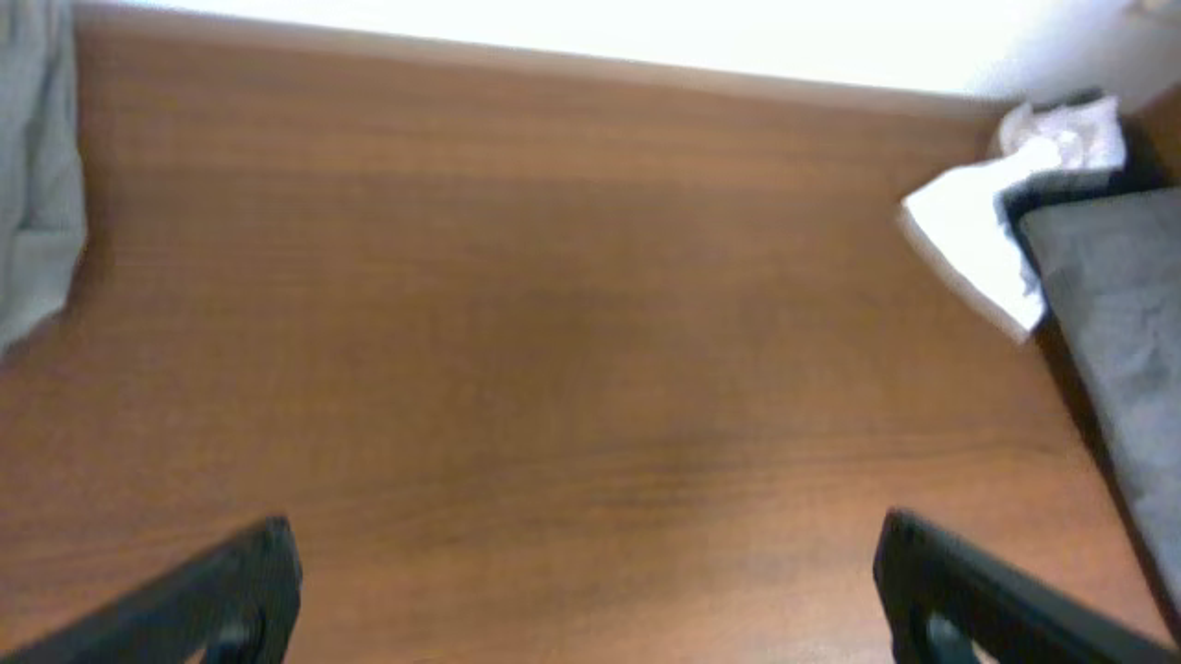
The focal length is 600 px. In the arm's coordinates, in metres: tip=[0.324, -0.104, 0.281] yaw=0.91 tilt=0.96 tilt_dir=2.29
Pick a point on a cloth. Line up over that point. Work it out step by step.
Cloth: pixel (43, 214)
Going straight down, the gripper lands at: (457, 613)
Gap right in the image ≈ -0.270 m
Gap up in the image ≈ 0.212 m
Image right, in the arm's axes = (cos(yaw), sin(yaw)) = (cos(0.91), sin(0.91)) = (0.614, 0.790)
Image up, in the arm's axes = (-sin(yaw), cos(yaw)) = (-0.790, 0.614)
Move = gap right * image right + gap up * image up = -0.270 * (0.614, 0.790) + 0.212 * (-0.790, 0.614) = (-0.333, -0.083) m
Target = tip + move = (0.324, -0.104) + (-0.333, -0.083) = (-0.009, -0.187) m
Distance to move = sqrt((-0.333)^2 + (-0.083)^2) = 0.343 m
Lined up already (within 0.02 m)? 0.343 >= 0.02, so no
